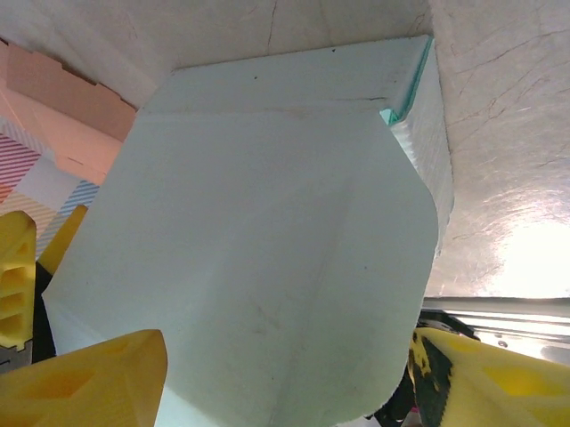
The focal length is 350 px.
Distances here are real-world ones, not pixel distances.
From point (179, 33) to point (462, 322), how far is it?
414 mm

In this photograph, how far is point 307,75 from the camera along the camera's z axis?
14.1 centimetres

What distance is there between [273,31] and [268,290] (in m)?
0.11

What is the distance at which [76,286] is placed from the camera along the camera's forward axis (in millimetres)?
160

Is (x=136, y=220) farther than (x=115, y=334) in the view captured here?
Yes

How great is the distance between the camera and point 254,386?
0.10m

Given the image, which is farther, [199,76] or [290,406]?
[199,76]

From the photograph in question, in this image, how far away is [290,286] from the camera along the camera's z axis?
10.2 cm

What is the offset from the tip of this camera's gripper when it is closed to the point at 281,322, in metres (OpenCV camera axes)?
(-0.001, -0.005, 0.006)

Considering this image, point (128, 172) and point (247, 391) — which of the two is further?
point (128, 172)

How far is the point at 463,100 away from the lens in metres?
0.14

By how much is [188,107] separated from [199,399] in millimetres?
132

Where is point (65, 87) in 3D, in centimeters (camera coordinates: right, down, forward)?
(-16.8, -9.9, 27.1)

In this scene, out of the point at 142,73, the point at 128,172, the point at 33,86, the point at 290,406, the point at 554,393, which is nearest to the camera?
the point at 554,393

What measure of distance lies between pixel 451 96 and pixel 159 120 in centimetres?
13.9

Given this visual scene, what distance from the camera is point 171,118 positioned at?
177 mm

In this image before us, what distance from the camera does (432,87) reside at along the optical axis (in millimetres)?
129

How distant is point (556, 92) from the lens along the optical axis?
0.12m

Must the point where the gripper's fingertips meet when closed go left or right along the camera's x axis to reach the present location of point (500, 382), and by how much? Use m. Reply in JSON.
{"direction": "right", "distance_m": 0.043}

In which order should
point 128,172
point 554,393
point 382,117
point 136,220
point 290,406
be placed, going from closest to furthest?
point 554,393
point 290,406
point 382,117
point 136,220
point 128,172

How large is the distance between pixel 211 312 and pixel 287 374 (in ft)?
0.11

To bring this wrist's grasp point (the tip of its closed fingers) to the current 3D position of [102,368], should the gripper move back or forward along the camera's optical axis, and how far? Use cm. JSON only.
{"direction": "back", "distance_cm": 2.3}

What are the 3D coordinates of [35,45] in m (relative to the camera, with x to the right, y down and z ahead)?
(-0.186, -0.128, 0.263)

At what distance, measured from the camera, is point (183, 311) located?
0.12 m

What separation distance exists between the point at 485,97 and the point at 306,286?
10.4 cm

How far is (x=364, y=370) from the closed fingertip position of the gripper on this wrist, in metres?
0.02

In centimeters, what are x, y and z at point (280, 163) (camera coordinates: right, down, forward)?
(0.0, -1.8, 12.3)
